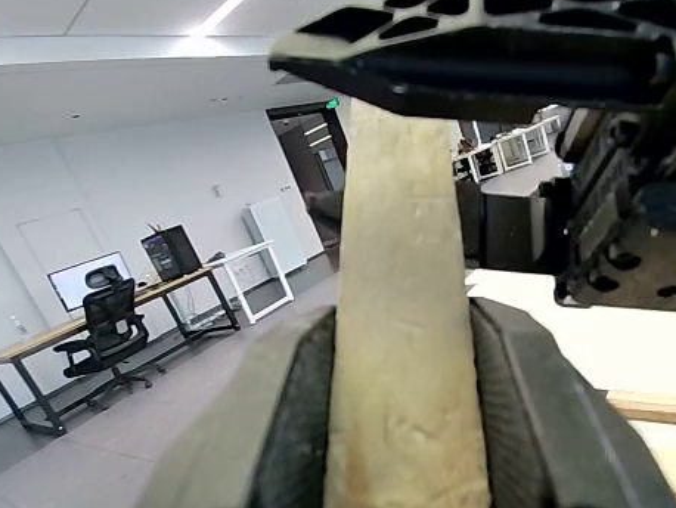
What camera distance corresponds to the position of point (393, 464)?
2.76 inches

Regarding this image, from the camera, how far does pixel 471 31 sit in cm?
8.5

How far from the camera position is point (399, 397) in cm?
7.6

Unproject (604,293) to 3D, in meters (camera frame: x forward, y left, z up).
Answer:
(0.143, -0.089, -0.013)

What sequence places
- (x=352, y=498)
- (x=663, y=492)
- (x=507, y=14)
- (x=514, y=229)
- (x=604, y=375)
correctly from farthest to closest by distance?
(x=604, y=375), (x=514, y=229), (x=507, y=14), (x=352, y=498), (x=663, y=492)

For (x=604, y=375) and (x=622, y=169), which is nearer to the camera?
(x=622, y=169)

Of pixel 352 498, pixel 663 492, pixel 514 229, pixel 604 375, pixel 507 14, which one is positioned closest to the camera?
pixel 663 492

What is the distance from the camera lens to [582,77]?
3.68 inches

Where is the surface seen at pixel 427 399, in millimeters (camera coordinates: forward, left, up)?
(75, -16, -25)

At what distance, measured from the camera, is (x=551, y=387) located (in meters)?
0.060

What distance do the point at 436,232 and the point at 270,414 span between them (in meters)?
0.053

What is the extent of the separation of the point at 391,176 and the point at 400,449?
60 millimetres

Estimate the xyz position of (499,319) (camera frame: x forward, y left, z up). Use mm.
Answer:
(75, -28, -11)

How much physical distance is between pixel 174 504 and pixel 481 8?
0.097m

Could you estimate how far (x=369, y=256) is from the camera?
94 mm

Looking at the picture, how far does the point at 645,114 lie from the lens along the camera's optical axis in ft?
0.346

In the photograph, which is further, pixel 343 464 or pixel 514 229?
pixel 514 229

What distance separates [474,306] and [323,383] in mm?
33

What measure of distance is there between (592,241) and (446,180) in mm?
70

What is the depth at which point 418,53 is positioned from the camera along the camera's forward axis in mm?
89

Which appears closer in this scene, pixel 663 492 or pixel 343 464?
pixel 663 492

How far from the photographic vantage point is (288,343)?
0.072 meters
